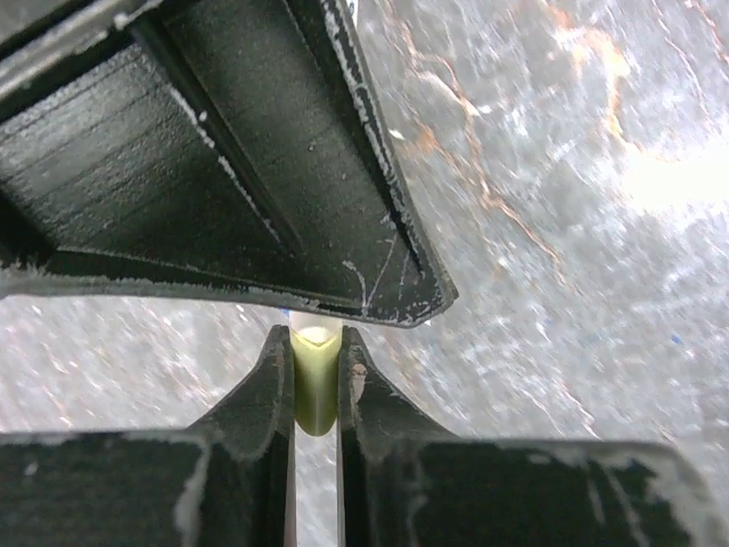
1. The spot at pixel (x=611, y=105): more than 50 centimeters from the lens or not?
nope
2. Is the spot at pixel (x=424, y=116) at less than 40 centimeters from the camera?
yep
3. Camera-to-spot at pixel (x=546, y=117) range (centimetres)?
24.5 centimeters
4. Are the camera and the spot at pixel (x=619, y=405) separated by more than 70 centimeters?
nope
5. Looking at this photo, is the spot at pixel (x=256, y=157) farther from the camera than the spot at pixel (x=663, y=305)?
nope
6. Along the viewing direction, how far away is the spot at pixel (x=477, y=157) (centimetres)?
26.2 centimeters
7. Quick check: how far is the spot at pixel (x=477, y=157) from the spot at pixel (x=619, y=405) (centimetres)?
15.9 centimeters
